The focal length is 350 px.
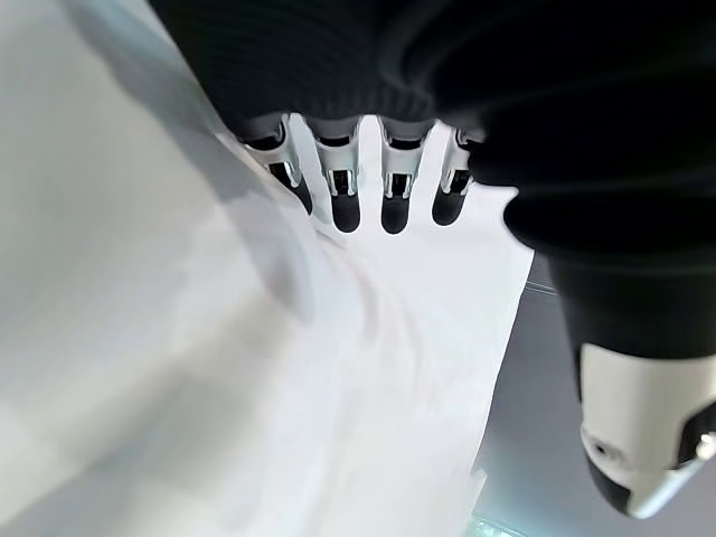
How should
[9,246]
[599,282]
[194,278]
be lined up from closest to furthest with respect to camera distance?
[599,282] < [9,246] < [194,278]

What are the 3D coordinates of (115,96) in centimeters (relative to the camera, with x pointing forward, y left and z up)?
(10.3, 7.3, 5.6)

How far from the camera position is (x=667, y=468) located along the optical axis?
0.077 meters

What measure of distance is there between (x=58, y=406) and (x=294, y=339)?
0.084 metres

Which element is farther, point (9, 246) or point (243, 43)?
point (9, 246)

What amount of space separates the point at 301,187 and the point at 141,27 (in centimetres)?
7.3

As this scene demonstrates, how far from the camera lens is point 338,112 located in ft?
0.253

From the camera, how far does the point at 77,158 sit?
0.097 metres

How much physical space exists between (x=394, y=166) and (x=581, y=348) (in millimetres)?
95

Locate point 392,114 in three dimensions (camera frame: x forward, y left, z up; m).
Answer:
(0.076, -0.006, 0.038)

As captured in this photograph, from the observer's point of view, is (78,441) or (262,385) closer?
(78,441)

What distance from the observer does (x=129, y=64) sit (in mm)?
105

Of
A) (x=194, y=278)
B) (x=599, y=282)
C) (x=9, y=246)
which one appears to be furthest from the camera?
(x=194, y=278)

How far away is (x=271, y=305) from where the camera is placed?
149 millimetres

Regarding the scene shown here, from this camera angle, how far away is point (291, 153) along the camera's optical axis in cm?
13.0

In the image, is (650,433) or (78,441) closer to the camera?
(650,433)

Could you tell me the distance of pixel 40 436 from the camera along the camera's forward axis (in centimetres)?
9.5

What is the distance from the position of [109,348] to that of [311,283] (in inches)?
3.26

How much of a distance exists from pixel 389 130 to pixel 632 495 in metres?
0.122

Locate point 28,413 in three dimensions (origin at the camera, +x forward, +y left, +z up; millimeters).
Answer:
(92, 90, -33)

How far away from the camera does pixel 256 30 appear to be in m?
0.059

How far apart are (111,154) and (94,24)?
3.6 centimetres

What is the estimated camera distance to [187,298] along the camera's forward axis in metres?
0.123
